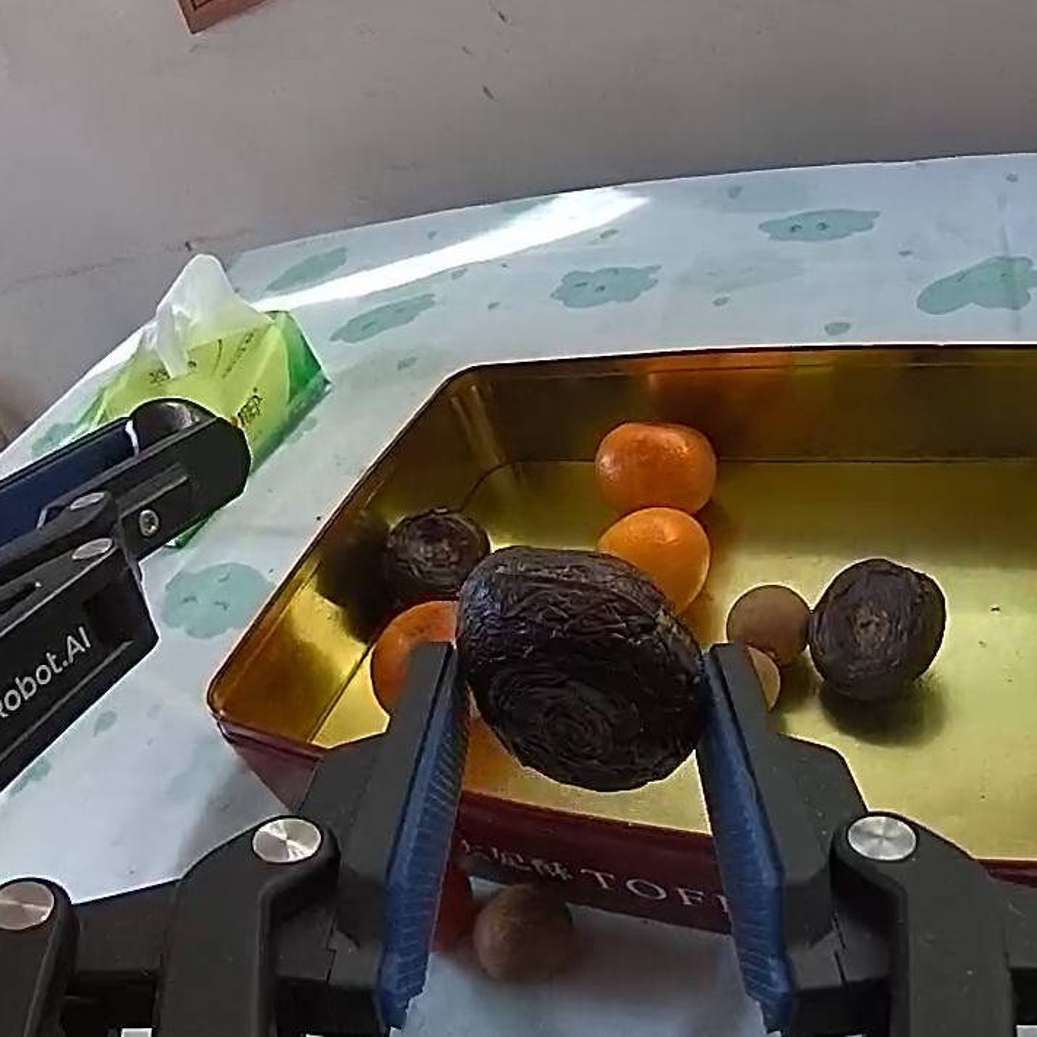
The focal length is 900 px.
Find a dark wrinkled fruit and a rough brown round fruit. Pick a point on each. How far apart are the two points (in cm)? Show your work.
Dark wrinkled fruit: at (578, 662), depth ≈ 10.8 cm
Rough brown round fruit: at (521, 940), depth ≈ 18.5 cm
Gap in the image plane ≈ 8.9 cm
Depth gap = 18.5 − 10.8 = 7.7 cm
Distance = √(gap in the image plane² + depth gap²) = √(8.9² + 7.7²) = 11.8 cm
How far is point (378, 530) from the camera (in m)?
0.31
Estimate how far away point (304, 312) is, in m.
0.60
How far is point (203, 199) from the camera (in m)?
0.99
